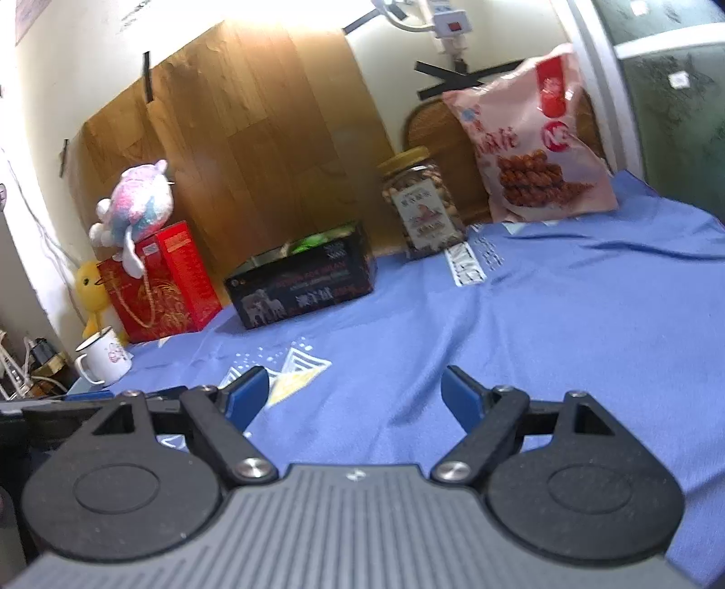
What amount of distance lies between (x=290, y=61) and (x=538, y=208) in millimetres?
457

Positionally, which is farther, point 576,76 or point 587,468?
point 576,76

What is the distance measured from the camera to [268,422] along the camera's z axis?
25.7 cm

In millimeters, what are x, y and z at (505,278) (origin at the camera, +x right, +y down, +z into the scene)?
(153, -11, 314)

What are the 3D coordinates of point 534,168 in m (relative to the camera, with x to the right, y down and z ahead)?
(0.239, -0.161, 0.380)

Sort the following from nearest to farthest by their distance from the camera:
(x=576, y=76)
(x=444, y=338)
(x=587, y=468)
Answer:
(x=587, y=468) → (x=444, y=338) → (x=576, y=76)

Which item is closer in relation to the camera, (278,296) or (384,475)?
(384,475)

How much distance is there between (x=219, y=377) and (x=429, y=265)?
30.0 cm

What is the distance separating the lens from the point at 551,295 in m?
0.259

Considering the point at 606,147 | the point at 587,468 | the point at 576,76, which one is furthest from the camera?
the point at 606,147

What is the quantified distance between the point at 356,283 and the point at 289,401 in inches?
7.69

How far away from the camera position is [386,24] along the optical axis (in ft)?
1.437

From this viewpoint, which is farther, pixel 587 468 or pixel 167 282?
pixel 167 282

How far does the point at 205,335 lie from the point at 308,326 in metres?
0.227

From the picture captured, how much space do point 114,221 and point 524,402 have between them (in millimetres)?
623

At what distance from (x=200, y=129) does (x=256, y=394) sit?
1.936ft

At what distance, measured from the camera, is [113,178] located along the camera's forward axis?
22.82 inches

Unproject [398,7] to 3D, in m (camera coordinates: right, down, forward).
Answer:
(0.076, -0.480, 0.419)

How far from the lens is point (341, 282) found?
432mm

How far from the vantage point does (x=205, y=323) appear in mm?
582

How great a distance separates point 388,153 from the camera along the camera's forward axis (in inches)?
20.67

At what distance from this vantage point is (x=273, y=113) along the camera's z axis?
1.661 feet

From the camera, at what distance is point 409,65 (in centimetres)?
46.7
